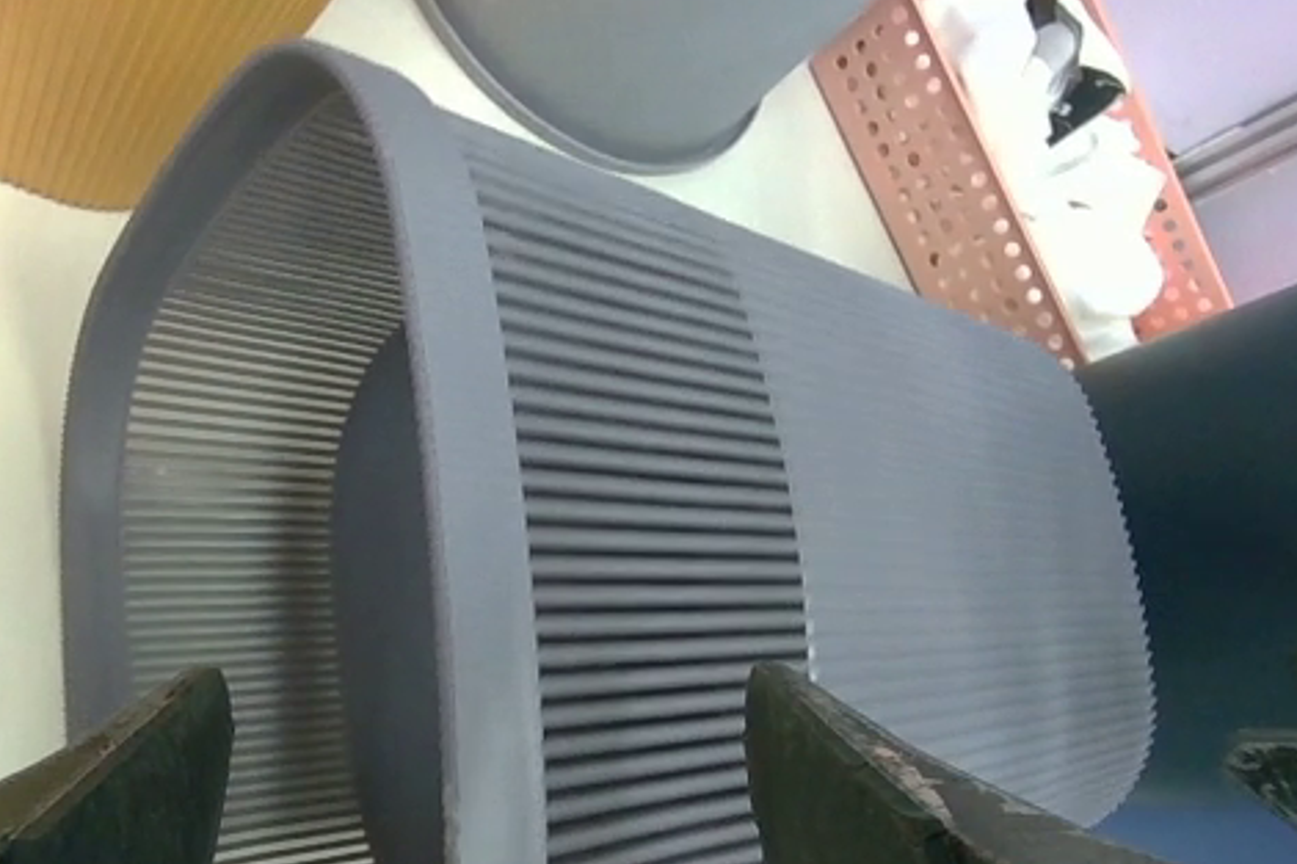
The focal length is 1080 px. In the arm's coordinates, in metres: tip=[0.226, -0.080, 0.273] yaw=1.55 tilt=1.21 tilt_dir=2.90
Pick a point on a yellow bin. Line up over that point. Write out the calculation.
Yellow bin: pixel (45, 34)
Spot straight below the gripper: (457, 696)
Error right in the picture ≈ -0.055 m
Error up in the picture ≈ 0.218 m
Picture right, in the arm's axes = (cos(yaw), sin(yaw)) = (cos(1.55), sin(1.55)) = (0.021, 1.000)
Picture up, in the arm's axes = (-sin(yaw), cos(yaw)) = (-1.000, 0.021)
Move = error right * picture right + error up * picture up = -0.055 * (0.021, 1.000) + 0.218 * (-1.000, 0.021) = (-0.219, -0.050) m
Target = tip + move = (0.226, -0.080) + (-0.219, -0.050) = (0.007, -0.130) m
Distance to move = sqrt((-0.219)^2 + (-0.050)^2) = 0.225 m
Lined up already (within 0.02 m)? 0.225 >= 0.02, so no
